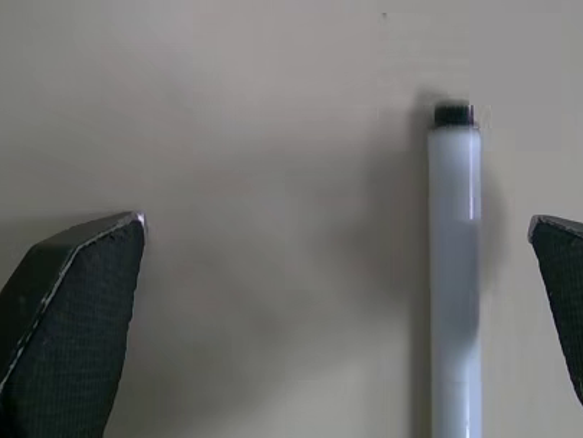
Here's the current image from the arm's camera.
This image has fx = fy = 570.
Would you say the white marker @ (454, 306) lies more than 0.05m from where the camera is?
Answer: Yes
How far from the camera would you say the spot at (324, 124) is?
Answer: 0.106m
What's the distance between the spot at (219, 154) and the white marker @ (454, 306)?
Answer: 0.053m
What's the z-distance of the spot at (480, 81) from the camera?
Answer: 0.110m
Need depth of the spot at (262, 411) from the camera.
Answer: 0.110m
